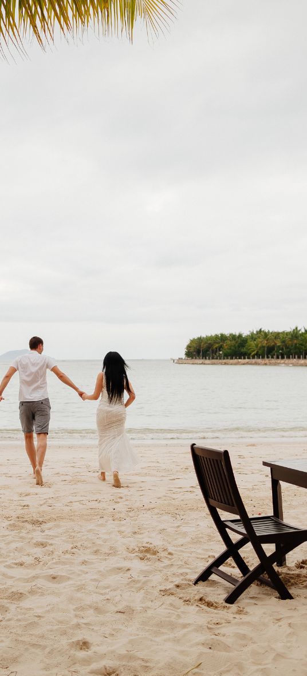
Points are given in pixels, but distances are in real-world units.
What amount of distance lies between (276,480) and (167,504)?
2479 mm

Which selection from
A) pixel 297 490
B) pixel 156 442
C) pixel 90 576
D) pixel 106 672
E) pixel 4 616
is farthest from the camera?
pixel 156 442

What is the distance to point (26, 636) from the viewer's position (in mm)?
2734

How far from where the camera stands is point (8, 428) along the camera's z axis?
18188mm

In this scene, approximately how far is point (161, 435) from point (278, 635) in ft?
42.4

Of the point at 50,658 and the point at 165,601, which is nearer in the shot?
the point at 50,658

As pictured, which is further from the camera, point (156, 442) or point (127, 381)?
point (156, 442)

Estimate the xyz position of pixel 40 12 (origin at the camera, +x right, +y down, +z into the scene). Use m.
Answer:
(-0.69, -2.00, 3.00)

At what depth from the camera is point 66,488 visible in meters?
6.75

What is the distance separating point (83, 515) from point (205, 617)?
2.59m

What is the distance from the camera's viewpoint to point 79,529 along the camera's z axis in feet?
15.7

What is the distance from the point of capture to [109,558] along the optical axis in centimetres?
400

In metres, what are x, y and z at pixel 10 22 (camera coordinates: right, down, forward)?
(-0.87, -1.91, 2.96)

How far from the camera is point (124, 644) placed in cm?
265

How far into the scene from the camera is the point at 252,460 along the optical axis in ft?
31.8

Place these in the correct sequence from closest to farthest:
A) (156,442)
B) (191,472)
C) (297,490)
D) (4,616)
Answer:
(4,616) < (297,490) < (191,472) < (156,442)

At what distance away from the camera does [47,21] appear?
3062mm

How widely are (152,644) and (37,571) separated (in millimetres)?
1364

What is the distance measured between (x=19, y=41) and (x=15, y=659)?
138 inches

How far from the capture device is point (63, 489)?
668 cm

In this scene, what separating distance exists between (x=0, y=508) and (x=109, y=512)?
4.06ft

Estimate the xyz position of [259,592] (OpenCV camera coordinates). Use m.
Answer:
(0.73, 1.76, 3.38)

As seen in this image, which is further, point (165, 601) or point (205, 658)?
point (165, 601)
